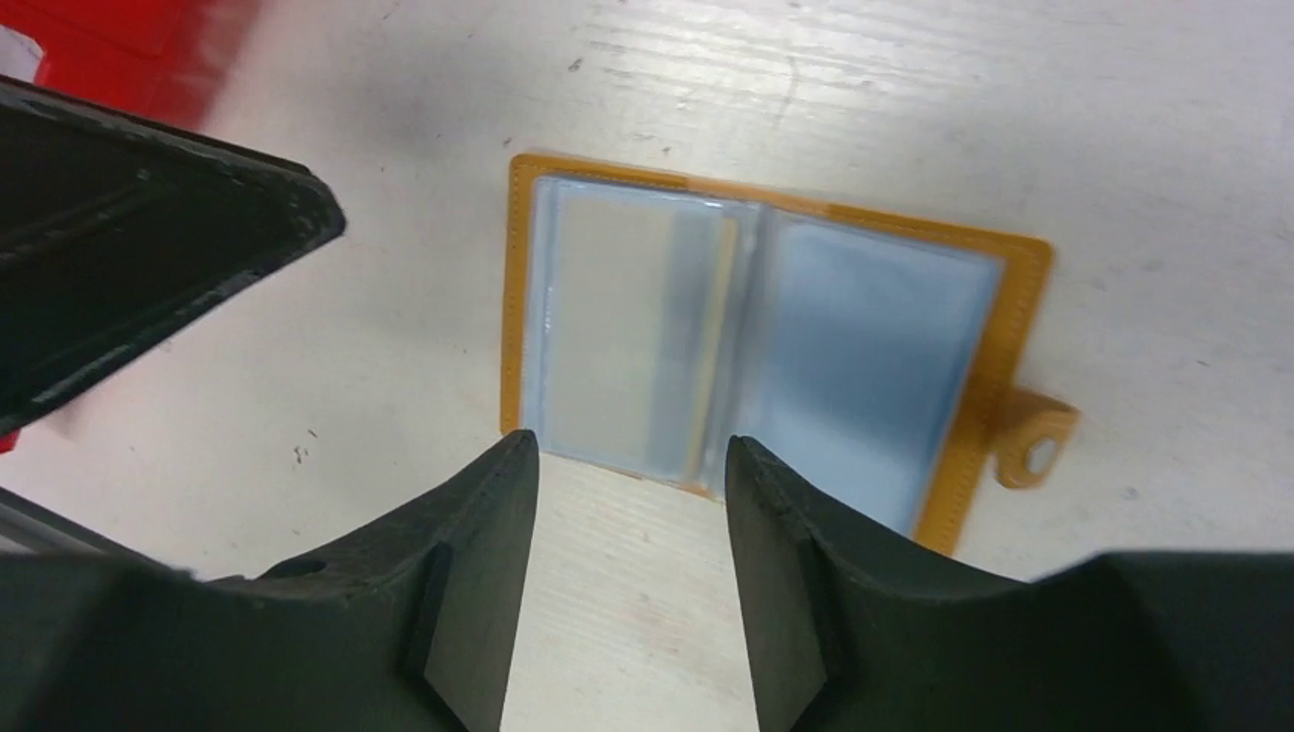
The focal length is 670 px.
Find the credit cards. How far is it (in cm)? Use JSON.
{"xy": [878, 359], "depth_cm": 19.0}
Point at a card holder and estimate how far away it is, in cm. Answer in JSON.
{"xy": [1012, 345], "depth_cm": 18.3}
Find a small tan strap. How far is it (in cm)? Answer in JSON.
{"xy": [1038, 439], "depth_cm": 18.6}
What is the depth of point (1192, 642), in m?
0.03
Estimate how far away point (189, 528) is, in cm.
34.5
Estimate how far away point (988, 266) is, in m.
0.18
